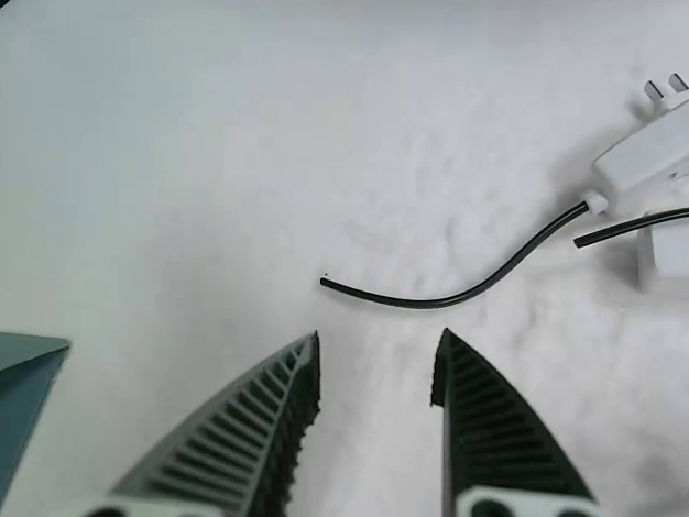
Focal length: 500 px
The distance from the camera to the spot at 12,323 is 20.7 centimetres.
The distance from the camera to the white plug near 644,153 is 17.5 centimetres.
The distance from the camera to the spot at 527,224 is 19.6 centimetres.
The distance from the camera to the spot at 402,389 is 17.6 centimetres.
